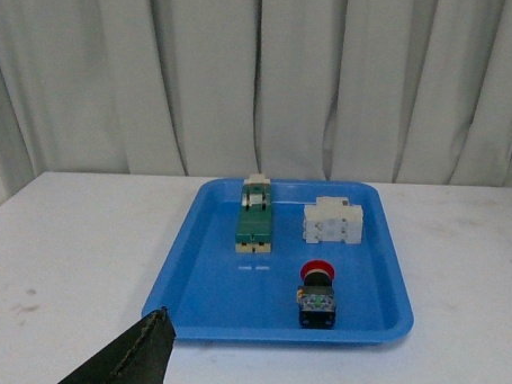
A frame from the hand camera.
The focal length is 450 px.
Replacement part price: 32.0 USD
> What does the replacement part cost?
The replacement part costs 32.0 USD.
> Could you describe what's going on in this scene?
A blue tray sits on a pale surface in front of a light grey curtain. On it are a green piece with cream-coloured ends, a white blocky piece, and a black piece with a round red top. Part of something black, likely the gripper, pokes in at the bottom left.
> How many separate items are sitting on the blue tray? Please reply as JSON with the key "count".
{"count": 3}
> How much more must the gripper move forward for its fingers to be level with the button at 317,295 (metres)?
0.278m
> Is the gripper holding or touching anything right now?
No, the dark gripper part at the bottom left doesn't appear to be holding or touching anything.
